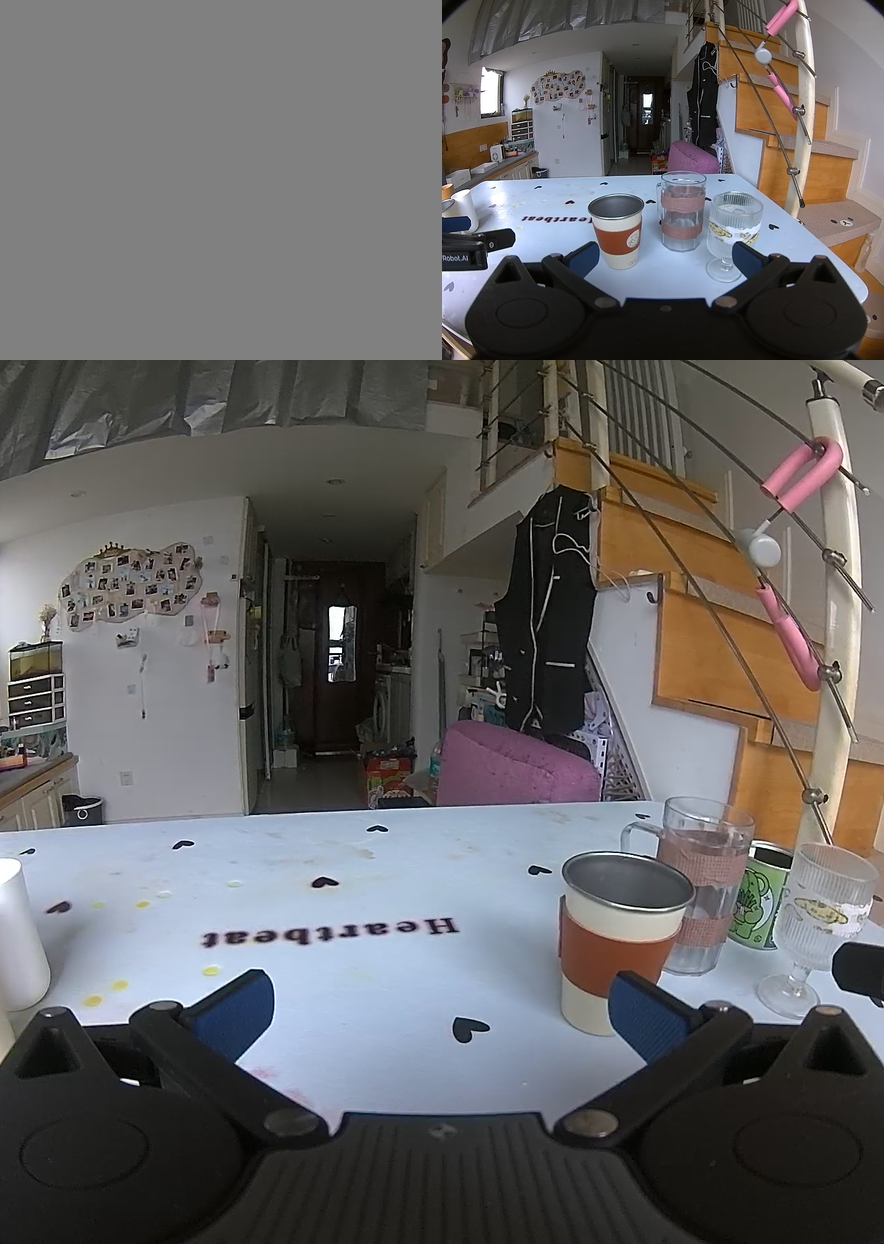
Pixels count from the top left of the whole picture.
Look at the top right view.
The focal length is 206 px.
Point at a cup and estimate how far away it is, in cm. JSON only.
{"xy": [618, 230], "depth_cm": 26.2}
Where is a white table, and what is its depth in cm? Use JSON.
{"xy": [552, 199], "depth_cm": 53.2}
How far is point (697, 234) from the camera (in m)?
0.34
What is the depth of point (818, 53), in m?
0.73
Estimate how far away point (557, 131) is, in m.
2.59
